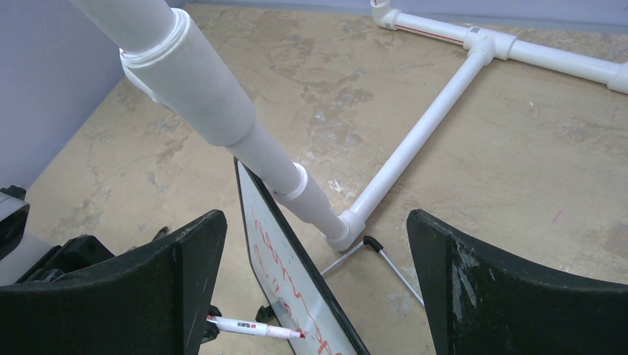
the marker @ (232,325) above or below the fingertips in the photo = below
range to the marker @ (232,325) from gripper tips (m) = 0.157
